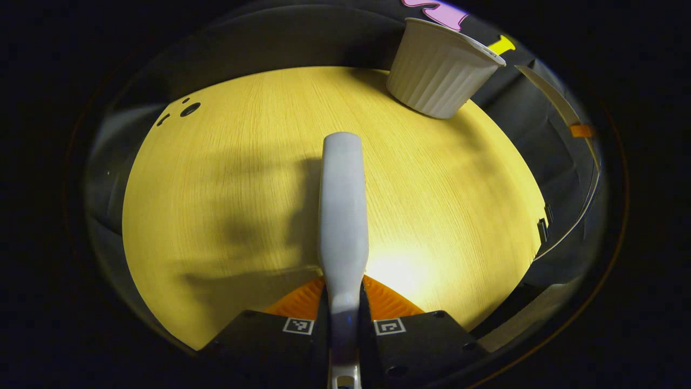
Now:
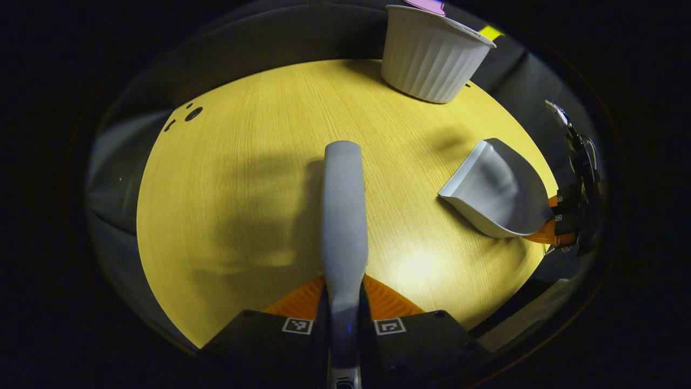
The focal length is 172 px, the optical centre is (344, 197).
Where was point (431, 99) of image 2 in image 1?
[433, 114]
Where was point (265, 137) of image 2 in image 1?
[267, 141]
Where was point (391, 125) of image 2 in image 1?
[395, 138]
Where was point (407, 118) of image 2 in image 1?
[411, 131]
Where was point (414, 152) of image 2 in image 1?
[416, 167]
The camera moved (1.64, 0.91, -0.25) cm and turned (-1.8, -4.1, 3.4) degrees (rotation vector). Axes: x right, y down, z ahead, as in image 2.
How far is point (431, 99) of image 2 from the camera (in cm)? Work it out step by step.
Same point in image 1: (433, 114)
Lens distortion: too large to triangulate
Depth by eye: about 25.5 cm
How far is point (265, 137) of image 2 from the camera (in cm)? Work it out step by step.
Same point in image 1: (267, 141)
Lens distortion: too large to triangulate
Depth by eye: about 20.4 cm
